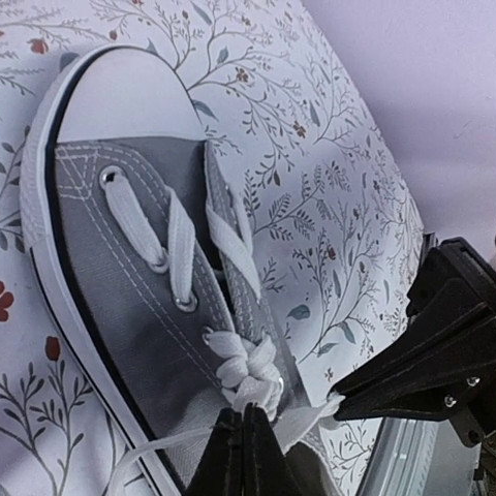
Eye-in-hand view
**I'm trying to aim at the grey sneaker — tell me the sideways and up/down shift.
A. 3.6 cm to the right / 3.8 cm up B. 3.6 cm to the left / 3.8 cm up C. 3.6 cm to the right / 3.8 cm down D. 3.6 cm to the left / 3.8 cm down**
B

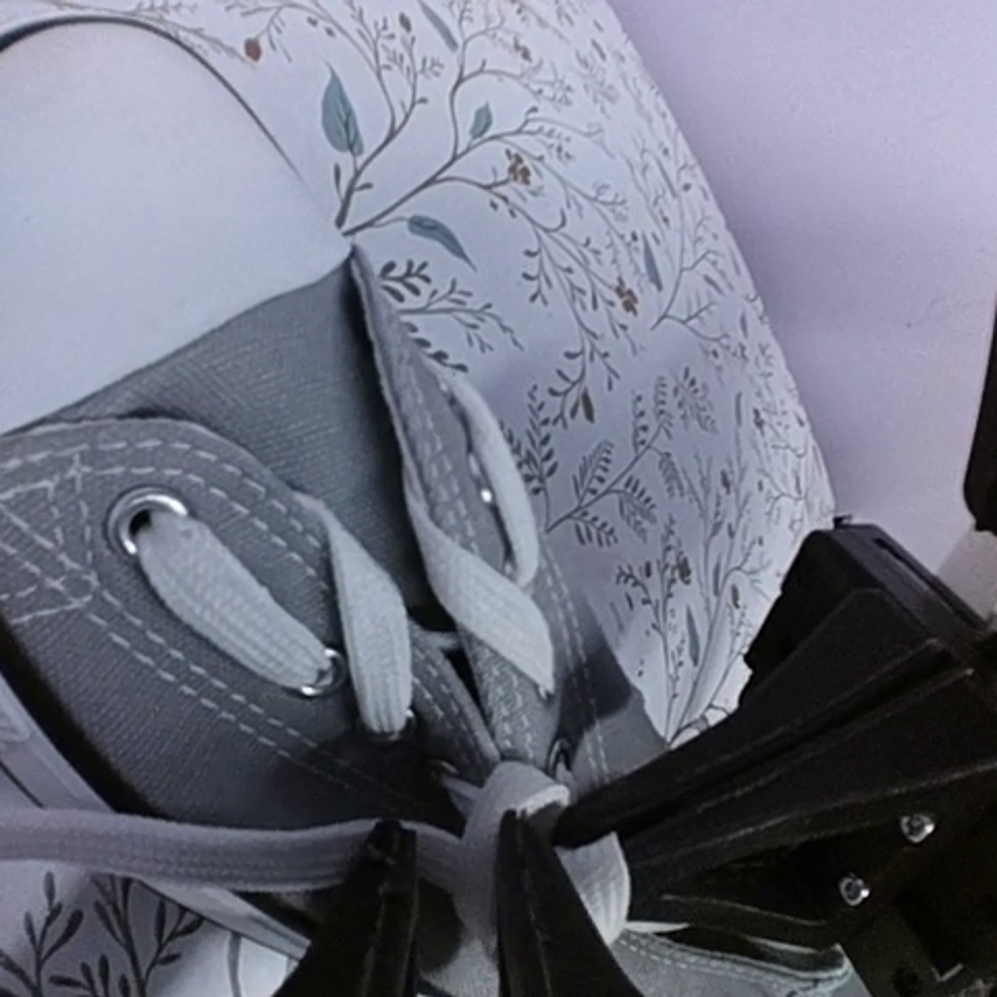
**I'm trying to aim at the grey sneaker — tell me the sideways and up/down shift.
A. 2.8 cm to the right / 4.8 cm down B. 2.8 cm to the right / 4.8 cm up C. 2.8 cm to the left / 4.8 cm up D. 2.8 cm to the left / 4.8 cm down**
C

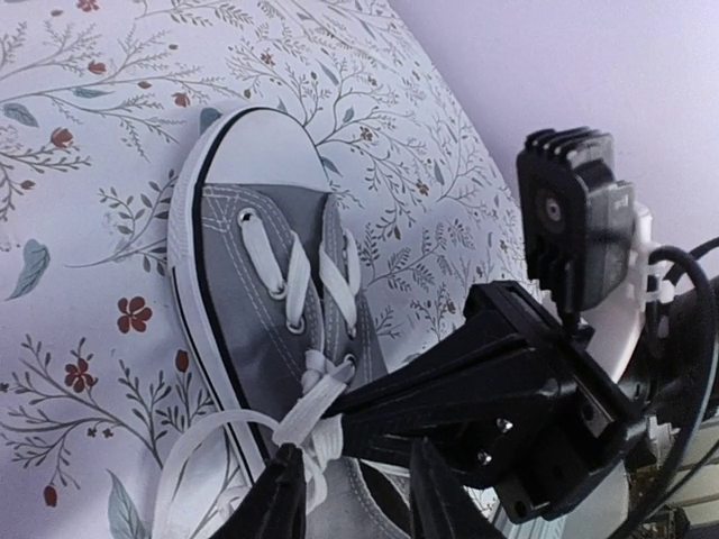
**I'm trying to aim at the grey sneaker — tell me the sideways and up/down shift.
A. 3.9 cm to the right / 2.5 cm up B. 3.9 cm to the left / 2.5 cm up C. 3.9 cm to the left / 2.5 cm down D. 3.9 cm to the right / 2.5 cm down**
B

